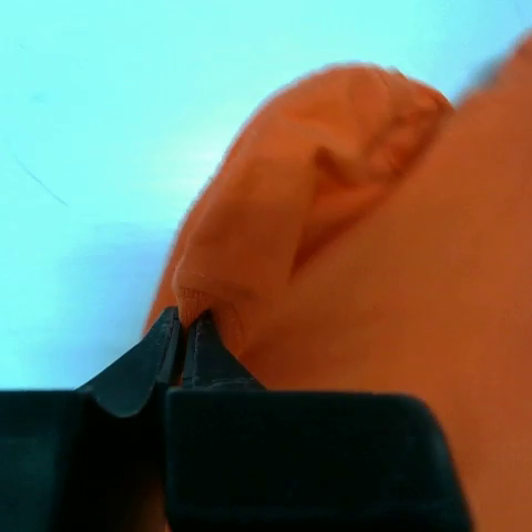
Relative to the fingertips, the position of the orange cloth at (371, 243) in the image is higher.
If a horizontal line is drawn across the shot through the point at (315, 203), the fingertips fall below it.
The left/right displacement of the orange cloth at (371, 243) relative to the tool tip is 2.6 inches right.
